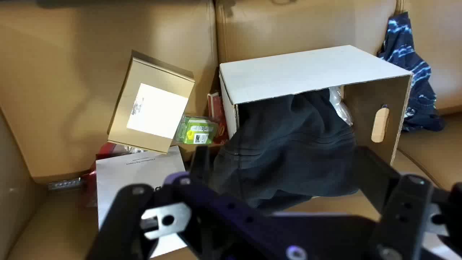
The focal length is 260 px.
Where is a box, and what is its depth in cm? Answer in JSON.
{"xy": [156, 89], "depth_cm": 68.9}
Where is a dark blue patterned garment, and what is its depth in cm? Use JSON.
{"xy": [422, 118], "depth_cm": 100.9}
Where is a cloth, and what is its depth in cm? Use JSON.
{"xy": [283, 161], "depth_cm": 62.3}
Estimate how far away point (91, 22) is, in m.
0.654
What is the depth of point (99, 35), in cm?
66.8
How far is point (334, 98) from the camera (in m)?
0.725
